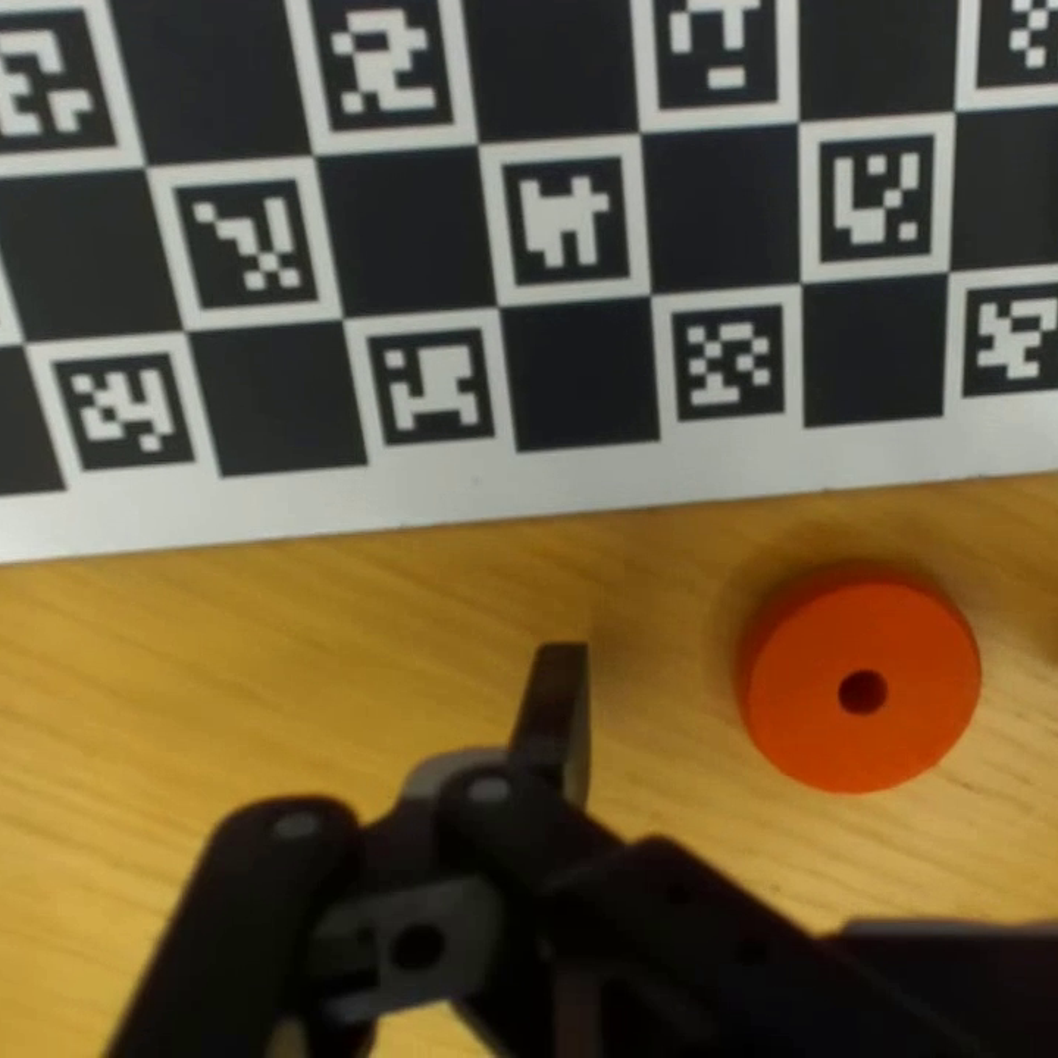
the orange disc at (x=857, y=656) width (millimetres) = 37
